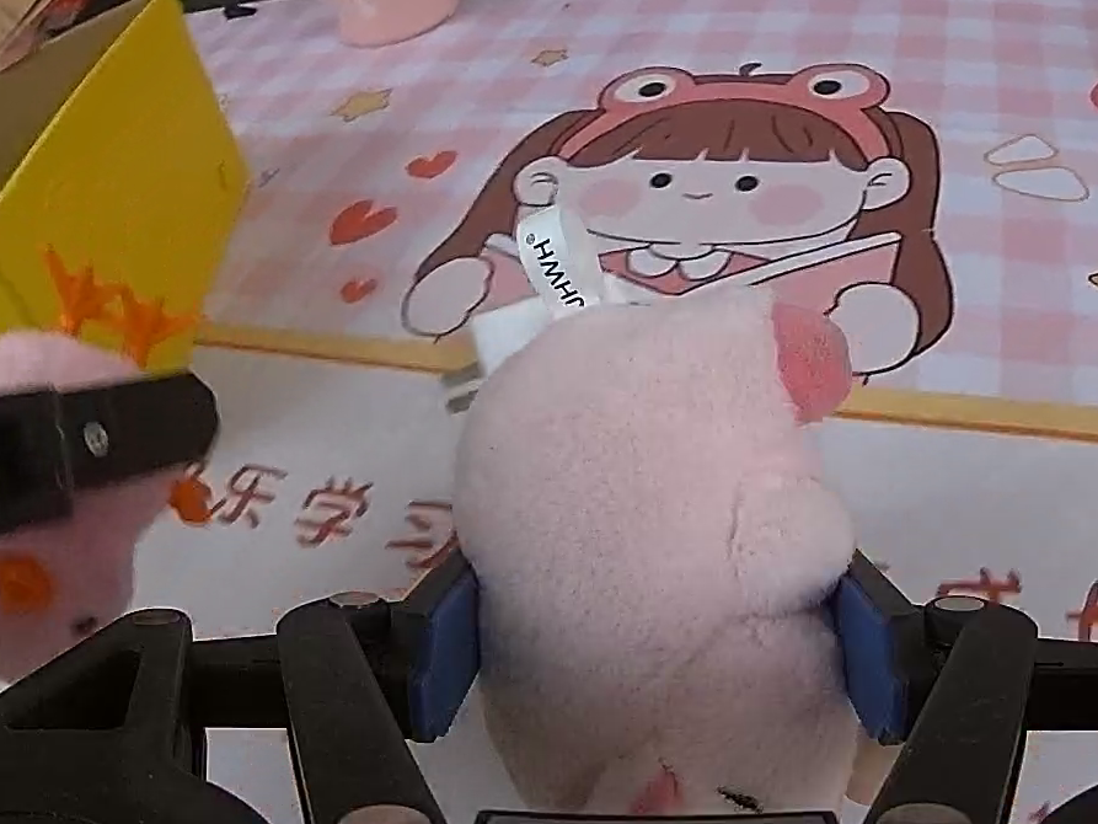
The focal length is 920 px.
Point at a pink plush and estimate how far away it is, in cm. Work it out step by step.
Position in the image: (654, 533)
Edges: (471, 560), (852, 549)
Size in pixels = sqrt((852 - 471)**2 + (560 - 549)**2) = 381 px
True size ~ 5.3 cm
Distance from the camera = focal length * true size / size in pixels = 920 * 5.3 / 381 = 12.8 cm
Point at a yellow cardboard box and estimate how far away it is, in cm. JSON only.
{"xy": [94, 155], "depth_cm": 29.5}
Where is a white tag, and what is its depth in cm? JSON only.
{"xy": [558, 255], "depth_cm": 14.9}
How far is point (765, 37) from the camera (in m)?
0.469
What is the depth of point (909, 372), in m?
0.285
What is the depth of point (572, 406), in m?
0.126
